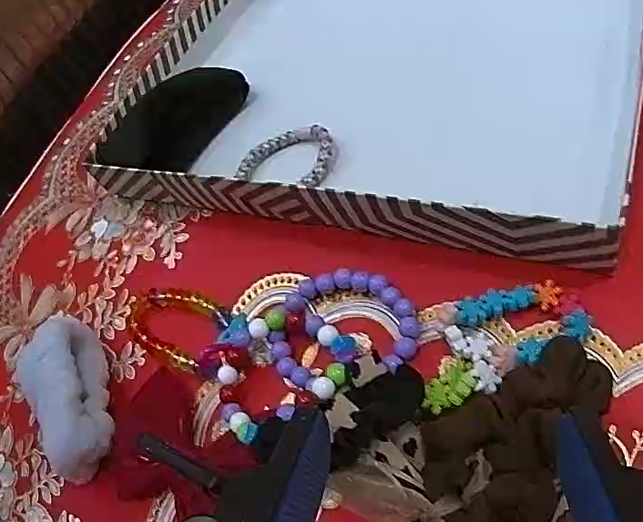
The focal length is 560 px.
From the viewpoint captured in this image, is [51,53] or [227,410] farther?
[51,53]

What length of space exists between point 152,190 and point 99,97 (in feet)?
0.693

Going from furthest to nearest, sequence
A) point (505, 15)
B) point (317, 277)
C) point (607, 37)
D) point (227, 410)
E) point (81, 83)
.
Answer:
1. point (81, 83)
2. point (505, 15)
3. point (607, 37)
4. point (317, 277)
5. point (227, 410)

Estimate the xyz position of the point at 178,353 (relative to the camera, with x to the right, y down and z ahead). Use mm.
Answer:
(-75, 46, 280)

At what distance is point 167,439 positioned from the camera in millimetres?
246

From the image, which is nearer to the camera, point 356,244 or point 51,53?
point 356,244

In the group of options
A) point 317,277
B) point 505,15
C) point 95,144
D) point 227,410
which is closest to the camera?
point 227,410

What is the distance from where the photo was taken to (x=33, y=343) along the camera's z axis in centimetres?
27.6

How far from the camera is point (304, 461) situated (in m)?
0.104

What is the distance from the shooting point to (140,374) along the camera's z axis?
0.951 ft

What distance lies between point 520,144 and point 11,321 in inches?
14.13

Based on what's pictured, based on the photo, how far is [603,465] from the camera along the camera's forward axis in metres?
0.086

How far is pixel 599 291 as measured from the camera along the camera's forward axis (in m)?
0.215

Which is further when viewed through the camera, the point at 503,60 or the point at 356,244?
the point at 503,60

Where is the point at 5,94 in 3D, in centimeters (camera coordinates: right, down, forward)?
(-35.4, -17.9, 52.8)

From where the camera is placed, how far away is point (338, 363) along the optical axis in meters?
0.226

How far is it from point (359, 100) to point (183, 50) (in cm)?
16.7

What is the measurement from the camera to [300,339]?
26.0 cm

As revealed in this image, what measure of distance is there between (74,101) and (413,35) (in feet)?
1.451

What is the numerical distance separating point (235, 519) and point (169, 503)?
18.6 cm

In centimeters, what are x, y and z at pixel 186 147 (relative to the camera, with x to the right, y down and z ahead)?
(-8.8, -7.2, 34.7)

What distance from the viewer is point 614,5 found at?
0.982 ft

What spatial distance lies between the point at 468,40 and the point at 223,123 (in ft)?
0.548
